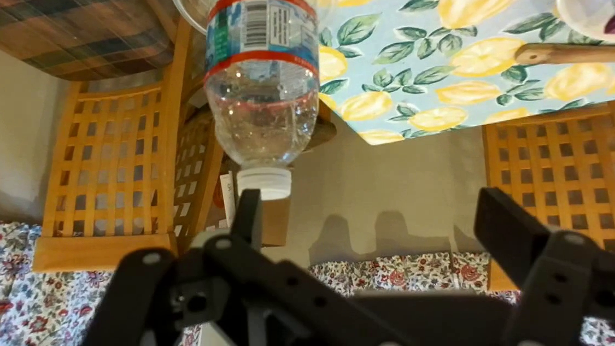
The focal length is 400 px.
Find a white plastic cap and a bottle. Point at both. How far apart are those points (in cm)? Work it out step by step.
White plastic cap: pixel (265, 178), depth ≈ 20.1 cm
Bottle: pixel (261, 80), depth ≈ 20.2 cm
Gap across the image ≈ 5.0 cm
Depth gap = 20.2 - 20.1 = 0.1 cm
Distance = sqrt(gap across the image^2 + depth gap^2) = sqrt(5.0^2 + 0.1^2) = 5.0 cm
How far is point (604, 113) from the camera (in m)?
1.138
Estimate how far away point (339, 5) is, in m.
0.391
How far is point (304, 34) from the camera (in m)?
0.216
